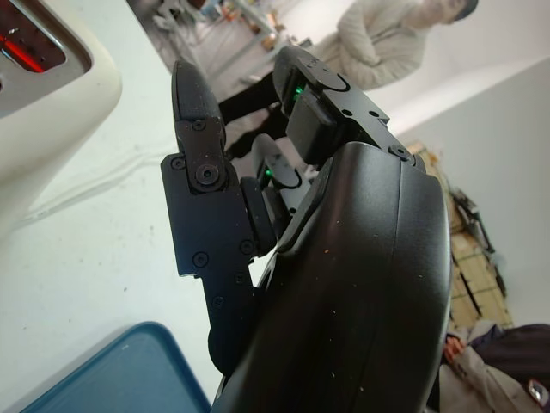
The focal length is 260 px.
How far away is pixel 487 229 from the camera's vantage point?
8.321 feet

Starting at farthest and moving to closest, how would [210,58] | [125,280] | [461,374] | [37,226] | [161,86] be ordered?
[210,58] → [461,374] → [161,86] → [125,280] → [37,226]

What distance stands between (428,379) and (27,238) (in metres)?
0.271

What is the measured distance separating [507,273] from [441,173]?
45.26 inches

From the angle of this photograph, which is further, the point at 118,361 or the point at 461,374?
the point at 461,374

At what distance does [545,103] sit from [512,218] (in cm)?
111.3

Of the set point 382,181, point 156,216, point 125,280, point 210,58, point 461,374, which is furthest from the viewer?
point 210,58

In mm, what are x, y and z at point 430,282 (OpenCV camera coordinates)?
(36, 18, 57)

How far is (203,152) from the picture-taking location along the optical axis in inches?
3.14

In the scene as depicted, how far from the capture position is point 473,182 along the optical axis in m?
2.550

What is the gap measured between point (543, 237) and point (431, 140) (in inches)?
53.94

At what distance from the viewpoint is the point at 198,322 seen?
30.8 centimetres

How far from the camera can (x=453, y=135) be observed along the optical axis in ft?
8.474

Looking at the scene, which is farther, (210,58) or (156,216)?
(210,58)

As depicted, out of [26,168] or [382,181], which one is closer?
[382,181]

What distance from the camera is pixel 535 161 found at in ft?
7.796

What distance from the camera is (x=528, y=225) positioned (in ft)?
7.917

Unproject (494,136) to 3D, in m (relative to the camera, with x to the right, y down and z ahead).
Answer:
(2.218, -0.634, 2.469)

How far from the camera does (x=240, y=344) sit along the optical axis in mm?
65

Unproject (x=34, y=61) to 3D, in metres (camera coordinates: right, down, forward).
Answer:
(-0.119, -0.072, 0.129)

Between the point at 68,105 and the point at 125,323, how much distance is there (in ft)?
0.682

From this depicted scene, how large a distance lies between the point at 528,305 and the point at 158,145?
347.4 centimetres

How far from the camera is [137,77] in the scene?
15.75 inches
